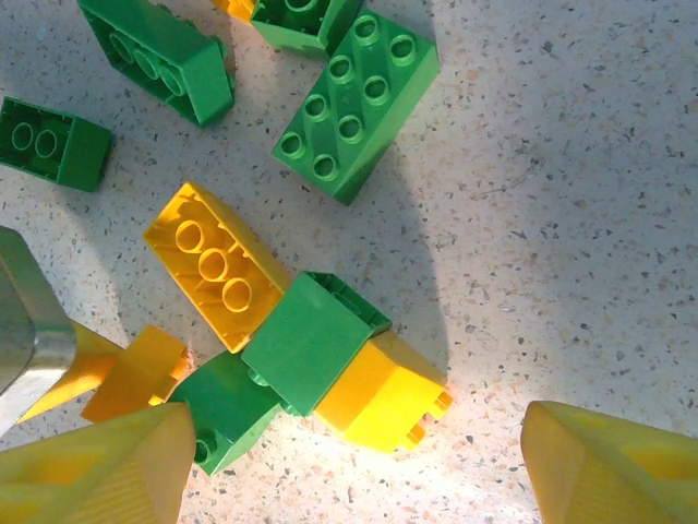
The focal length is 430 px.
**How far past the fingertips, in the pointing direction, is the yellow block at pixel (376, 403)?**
1.3 in

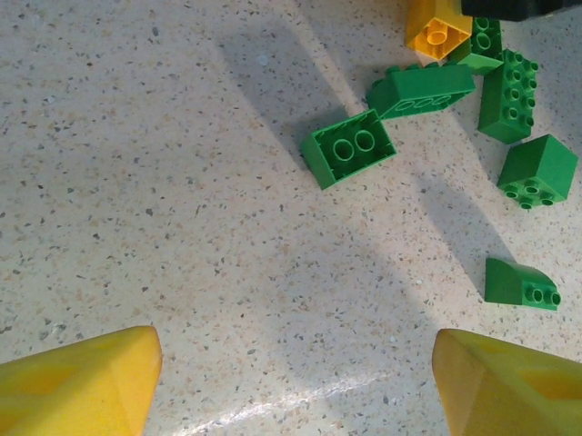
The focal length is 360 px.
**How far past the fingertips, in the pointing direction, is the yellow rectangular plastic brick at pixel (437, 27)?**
8.1 in

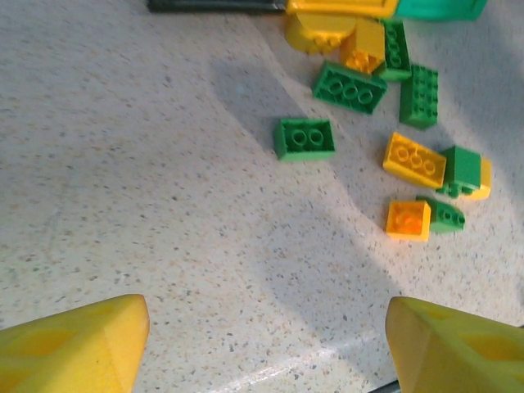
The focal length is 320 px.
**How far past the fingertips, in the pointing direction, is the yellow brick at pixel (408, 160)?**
8.8 in

